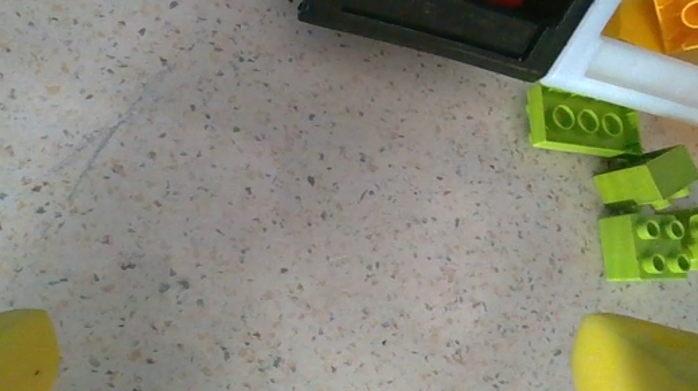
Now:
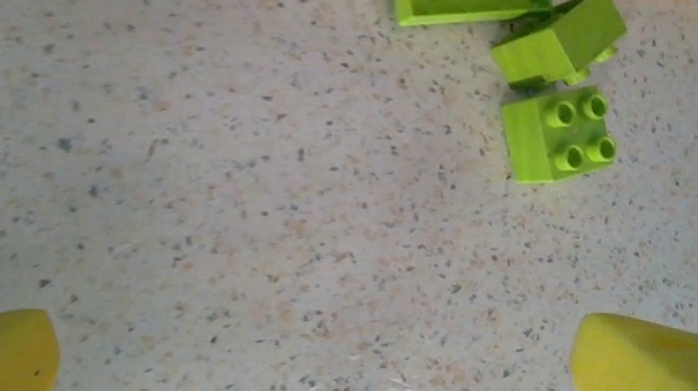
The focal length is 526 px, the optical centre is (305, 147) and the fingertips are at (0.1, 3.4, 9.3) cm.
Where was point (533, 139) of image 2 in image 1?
[625, 245]
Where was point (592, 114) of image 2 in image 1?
[672, 235]
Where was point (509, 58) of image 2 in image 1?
[607, 184]
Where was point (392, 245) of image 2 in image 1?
[513, 304]
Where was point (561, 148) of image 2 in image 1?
[648, 255]
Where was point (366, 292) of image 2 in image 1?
[492, 336]
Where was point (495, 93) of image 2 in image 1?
[594, 209]
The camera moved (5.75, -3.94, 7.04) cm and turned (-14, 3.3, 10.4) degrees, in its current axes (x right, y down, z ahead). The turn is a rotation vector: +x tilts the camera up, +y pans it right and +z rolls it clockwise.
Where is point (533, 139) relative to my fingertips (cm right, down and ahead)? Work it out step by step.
Same point in image 1: (625, 245)
Lens distortion: small
Corrected for the turn = (625, 245) rotated by (14, -3.3, -10.4) degrees = (585, 60)
Parallax in y = 60 − 139 = -79 px
Pixels from centre = 60 − 147 = -87 px
Depth = (focal length × move down − pixels from centre × move ahead) ÷ parallax = (526 × (-3.94) − (-87) × 7.04) ÷ (-79) = (-2072.44 − (-612.48)) ÷ (-79) = -1459.96 ÷ (-79) = 18.5 cm
Right of the camera = (x − centre x) × depth ÷ focal length = (533 − 305) × 18.5 ÷ 526 = 8.0 cm
Down from the camera = (y − centre y) × depth ÷ focal length = (139 − 147) × 18.5 ÷ 526 = -0.3 cm
Offset = (right, down, depth) − fingertips = (8.0, -0.3, 18.5) − (0.1, 3.4, 9.3) = (7.9, -3.7, 9.2) cm
Is that point where the fingertips would close? no
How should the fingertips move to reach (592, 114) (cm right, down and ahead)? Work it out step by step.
Same point in image 1: (672, 235)
Lens distortion: small
Corrected for the turn = (672, 235) rotated by (14, -3.3, -10.4) degrees = (628, 43)
Parallax in y = 43 − 114 = -71 px
Pixels from centre = 43 − 147 = -104 px
Depth = (focal length × move down − pixels from centre × move ahead) ÷ parallax = (526 × (-3.94) − (-104) × 7.04) ÷ (-71) = (-2072.44 − (-732.16)) ÷ (-71) = -1340.28 ÷ (-71) = 18.9 cm
Right of the camera = (x − centre x) × depth ÷ focal length = (592 − 305) × 18.9 ÷ 526 = 10.3 cm
Down from the camera = (y − centre y) × depth ÷ focal length = (114 − 147) × 18.9 ÷ 526 = -1.2 cm
Offset = (right, down, depth) − fingertips = (10.3, -1.2, 18.9) − (0.1, 3.4, 9.3) = (10.2, -4.6, 9.6) cm
Is that point where the fingertips would close? no
